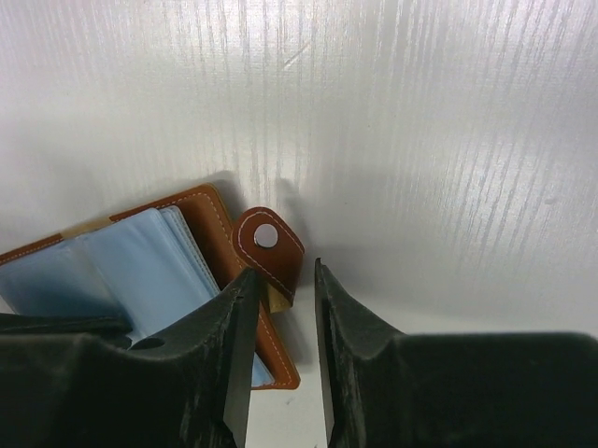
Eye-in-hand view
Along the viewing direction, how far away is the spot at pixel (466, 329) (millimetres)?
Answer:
152 mm.
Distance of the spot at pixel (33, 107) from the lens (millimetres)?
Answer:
161 mm.
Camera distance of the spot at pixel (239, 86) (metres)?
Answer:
0.135 m.
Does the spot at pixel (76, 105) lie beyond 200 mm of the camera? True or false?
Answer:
False.
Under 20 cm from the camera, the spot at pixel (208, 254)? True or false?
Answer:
True.
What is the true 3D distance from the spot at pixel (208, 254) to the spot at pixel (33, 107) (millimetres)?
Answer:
103 mm.
